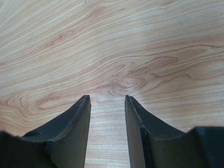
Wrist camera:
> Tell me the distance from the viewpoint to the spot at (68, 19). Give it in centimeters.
Somewhere near 22.6 cm.
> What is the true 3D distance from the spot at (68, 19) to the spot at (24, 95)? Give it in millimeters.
About 144 mm, straight-line.
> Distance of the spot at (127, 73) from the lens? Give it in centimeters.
Around 19.5 cm.
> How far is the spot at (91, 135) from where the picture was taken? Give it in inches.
8.9 in.
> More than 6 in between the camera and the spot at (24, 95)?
Yes
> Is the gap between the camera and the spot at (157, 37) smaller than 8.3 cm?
No
